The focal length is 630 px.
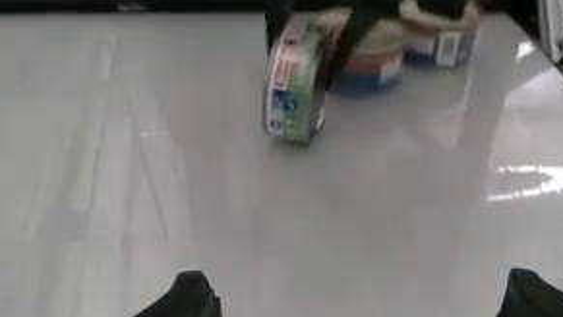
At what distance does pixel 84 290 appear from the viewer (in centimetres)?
35.0

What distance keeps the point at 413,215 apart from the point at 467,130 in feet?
0.403

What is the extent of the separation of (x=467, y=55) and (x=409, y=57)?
5.7cm

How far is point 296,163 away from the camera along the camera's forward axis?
45.5cm

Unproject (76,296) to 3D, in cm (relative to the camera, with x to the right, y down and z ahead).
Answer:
(-11.4, 7.7, 34.7)

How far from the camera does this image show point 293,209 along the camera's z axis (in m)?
0.412

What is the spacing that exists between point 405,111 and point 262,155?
0.444 feet

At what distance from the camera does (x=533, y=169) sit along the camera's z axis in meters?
0.458

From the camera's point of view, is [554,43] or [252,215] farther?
[554,43]

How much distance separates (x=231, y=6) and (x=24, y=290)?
1.309 ft

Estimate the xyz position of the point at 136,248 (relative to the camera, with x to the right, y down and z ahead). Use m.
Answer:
(-0.087, 0.055, 0.379)

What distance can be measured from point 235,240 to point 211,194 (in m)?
0.048

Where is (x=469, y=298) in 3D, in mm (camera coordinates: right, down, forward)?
(108, 81, 354)

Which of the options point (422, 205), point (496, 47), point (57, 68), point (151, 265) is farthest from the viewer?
point (496, 47)

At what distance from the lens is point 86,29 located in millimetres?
620

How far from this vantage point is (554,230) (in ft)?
1.325

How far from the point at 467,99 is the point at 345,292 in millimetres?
255

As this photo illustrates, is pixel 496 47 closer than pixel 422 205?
No

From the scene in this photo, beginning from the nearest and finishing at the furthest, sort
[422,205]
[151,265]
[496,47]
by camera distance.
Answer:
[151,265] < [422,205] < [496,47]

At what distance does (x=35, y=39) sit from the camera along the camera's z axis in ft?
1.968

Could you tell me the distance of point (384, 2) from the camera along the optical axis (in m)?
0.394

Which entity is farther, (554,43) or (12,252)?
(554,43)

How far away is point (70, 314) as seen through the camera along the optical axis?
33.7cm
